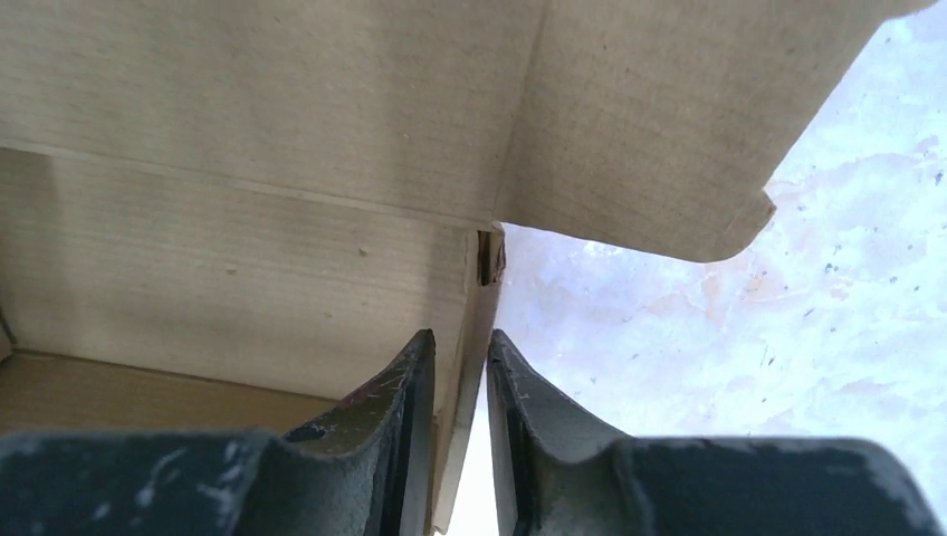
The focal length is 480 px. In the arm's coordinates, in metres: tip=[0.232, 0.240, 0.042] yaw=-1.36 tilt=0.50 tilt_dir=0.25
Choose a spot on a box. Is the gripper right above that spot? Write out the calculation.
Box: at (274, 155)
Where the gripper would land: (464, 300)
Error right in the picture ≈ -0.046 m
Error up in the picture ≈ 0.056 m
Picture right, in the arm's axes = (cos(yaw), sin(yaw)) = (cos(-1.36), sin(-1.36)) = (0.209, -0.978)
Picture up, in the arm's axes = (-sin(yaw), cos(yaw)) = (0.978, 0.209)
Move = error right × picture right + error up × picture up = -0.046 × (0.209, -0.978) + 0.056 × (0.978, 0.209) = (0.045, 0.057) m
Goal = tip + move = (0.232, 0.240) + (0.045, 0.057) = (0.277, 0.297) m
Distance to move = √(0.045² + 0.057²) = 0.073 m
Lined up (within 0.02 m)? 0.073 ≥ 0.02, so no
